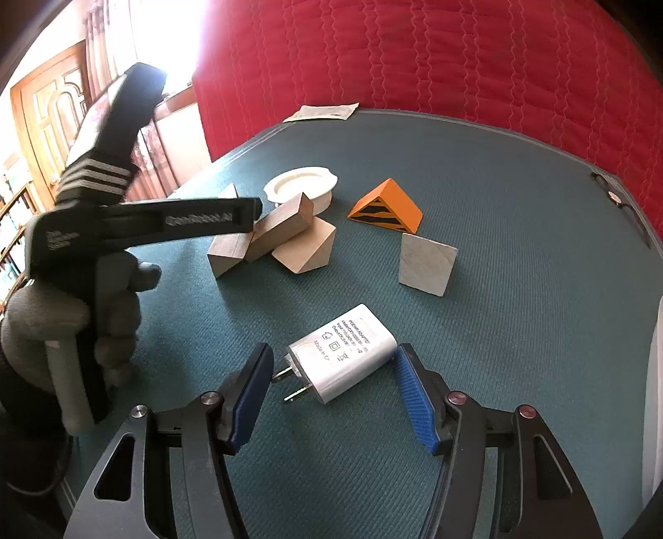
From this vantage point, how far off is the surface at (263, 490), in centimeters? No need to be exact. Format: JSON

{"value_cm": 9}

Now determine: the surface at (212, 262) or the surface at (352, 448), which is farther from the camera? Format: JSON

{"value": "surface at (212, 262)"}

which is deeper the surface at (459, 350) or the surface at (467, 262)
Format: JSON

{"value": "surface at (467, 262)"}

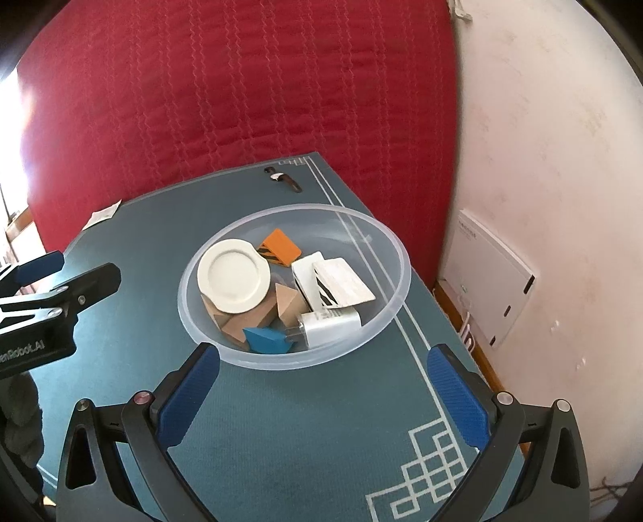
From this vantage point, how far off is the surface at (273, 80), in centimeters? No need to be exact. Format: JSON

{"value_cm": 50}

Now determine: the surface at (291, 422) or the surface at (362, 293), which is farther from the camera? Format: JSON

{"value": "surface at (362, 293)"}

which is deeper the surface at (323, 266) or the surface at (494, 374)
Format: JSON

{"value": "surface at (494, 374)"}

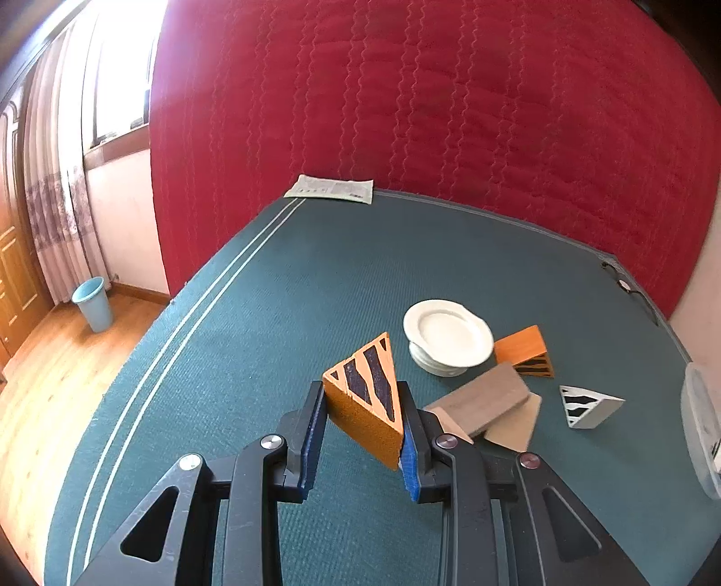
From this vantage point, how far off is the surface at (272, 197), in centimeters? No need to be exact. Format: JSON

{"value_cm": 53}

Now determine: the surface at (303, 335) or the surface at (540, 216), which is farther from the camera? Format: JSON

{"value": "surface at (540, 216)"}

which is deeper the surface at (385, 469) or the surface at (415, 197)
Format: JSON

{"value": "surface at (415, 197)"}

